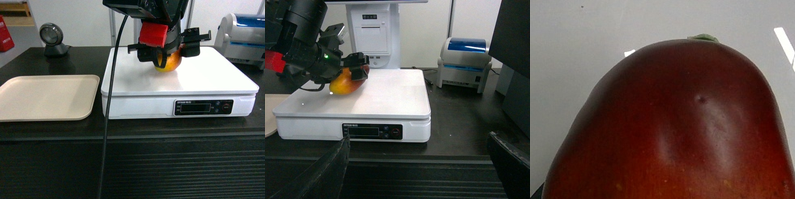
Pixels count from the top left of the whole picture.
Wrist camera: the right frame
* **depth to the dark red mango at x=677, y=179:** 64 mm
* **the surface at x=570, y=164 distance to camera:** 68 mm
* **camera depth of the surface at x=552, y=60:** 149 mm
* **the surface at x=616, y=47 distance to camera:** 158 mm
